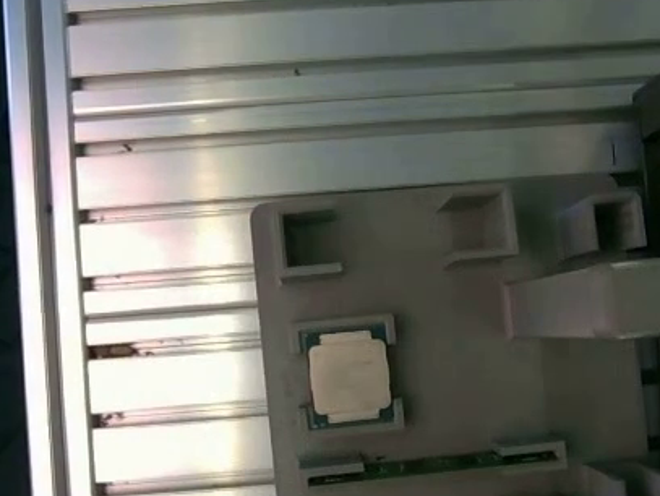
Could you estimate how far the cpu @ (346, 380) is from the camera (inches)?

13.7 in

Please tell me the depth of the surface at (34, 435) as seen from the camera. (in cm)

35.5 cm

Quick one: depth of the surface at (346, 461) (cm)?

34.2 cm

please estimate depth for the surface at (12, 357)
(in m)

1.133 m

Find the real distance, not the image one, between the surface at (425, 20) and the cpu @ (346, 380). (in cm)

21.9 cm

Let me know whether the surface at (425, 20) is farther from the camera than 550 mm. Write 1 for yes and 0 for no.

0

